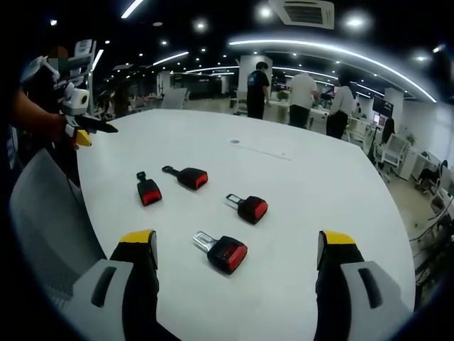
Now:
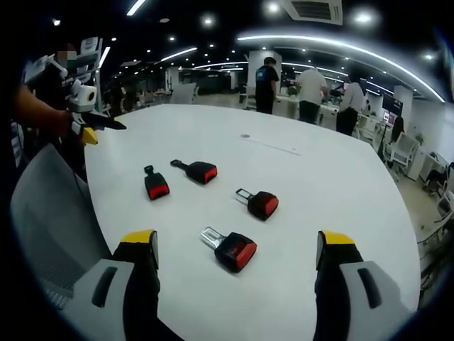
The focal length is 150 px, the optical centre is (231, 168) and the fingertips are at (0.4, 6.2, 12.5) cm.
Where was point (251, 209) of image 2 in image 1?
[241, 213]
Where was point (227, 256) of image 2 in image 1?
[220, 258]
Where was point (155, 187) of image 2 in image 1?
[148, 193]
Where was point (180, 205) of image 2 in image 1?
[172, 211]
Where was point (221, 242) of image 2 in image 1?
[213, 245]
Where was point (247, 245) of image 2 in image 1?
[238, 248]
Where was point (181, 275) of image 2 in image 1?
[176, 278]
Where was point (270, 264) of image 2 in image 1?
[261, 266]
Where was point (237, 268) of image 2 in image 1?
[229, 270]
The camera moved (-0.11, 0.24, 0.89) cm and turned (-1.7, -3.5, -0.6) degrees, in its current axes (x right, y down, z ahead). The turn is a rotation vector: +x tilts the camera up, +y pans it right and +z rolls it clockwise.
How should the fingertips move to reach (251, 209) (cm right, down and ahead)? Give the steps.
Match in image 1: (241, 213)
Lens distortion: small
Corrected for the turn = (241, 213) rotated by (1.7, 3.5, 0.6) degrees = (250, 209)
Shift in x = 250 − 251 = -1 px, too small to triangulate
Depth ≈ 27.3 cm
Right of the camera ≈ 3.8 cm
Down from the camera ≈ 7.7 cm
From the fingertips = (right, down, depth) − fingertips = (3.8, 7.7, 27.3) − (0.4, 6.2, 12.5) = (3.4, 1.5, 14.8) cm
If I closed now, would that point be between the fingertips? no
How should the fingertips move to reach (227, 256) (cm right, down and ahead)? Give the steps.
Match in image 1: (220, 258)
Lens distortion: too large to triangulate
Depth ≈ 17.7 cm
Right of the camera ≈ -0.4 cm
Down from the camera ≈ 11.8 cm
From the fingertips = (right, down, depth) − fingertips = (-0.4, 11.8, 17.7) − (0.4, 6.2, 12.5) = (-0.8, 5.6, 5.2) cm
If I closed now, would that point be between the fingertips? no
